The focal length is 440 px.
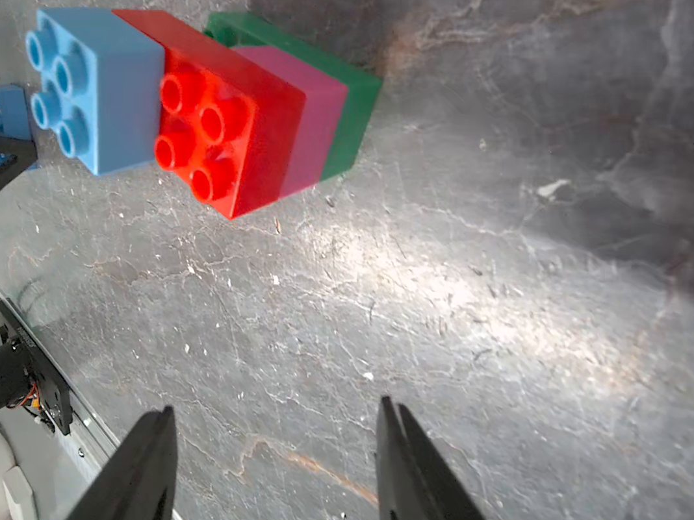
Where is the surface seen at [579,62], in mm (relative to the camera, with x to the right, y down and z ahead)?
(54, -44, 110)

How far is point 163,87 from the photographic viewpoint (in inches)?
4.02

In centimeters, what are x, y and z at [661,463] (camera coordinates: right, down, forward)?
(7.8, 4.7, 13.5)

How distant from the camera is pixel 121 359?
0.331 m

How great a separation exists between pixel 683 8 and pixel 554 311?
72 millimetres

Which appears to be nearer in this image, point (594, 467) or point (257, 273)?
point (594, 467)

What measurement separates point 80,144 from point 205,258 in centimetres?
12.7

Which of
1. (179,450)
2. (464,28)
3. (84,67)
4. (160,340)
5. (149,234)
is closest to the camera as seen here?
(84,67)

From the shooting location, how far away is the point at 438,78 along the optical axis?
0.128 metres

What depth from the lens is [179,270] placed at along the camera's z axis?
24.2 centimetres

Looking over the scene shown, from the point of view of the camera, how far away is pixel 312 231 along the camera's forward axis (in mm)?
175

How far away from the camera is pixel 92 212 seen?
0.286 m

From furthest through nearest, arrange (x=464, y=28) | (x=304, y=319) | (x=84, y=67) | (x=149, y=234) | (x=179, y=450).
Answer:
(x=179, y=450) → (x=149, y=234) → (x=304, y=319) → (x=464, y=28) → (x=84, y=67)

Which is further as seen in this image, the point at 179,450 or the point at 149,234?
the point at 179,450

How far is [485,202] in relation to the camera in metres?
0.134

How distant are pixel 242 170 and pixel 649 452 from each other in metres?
0.125

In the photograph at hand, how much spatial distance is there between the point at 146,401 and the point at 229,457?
9.5 cm

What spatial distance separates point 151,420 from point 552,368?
0.110 meters

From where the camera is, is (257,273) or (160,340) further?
(160,340)

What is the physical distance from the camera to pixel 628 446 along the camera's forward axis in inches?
5.43

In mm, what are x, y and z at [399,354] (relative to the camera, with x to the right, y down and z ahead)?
(17, 31, 171)

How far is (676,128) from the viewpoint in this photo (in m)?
0.106
